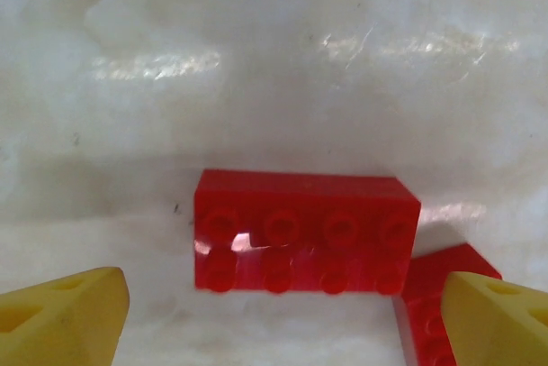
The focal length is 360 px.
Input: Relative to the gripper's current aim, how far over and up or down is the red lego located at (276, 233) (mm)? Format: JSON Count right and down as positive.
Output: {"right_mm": -2, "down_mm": -11}
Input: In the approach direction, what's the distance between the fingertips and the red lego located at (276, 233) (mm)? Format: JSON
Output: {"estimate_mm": 9}
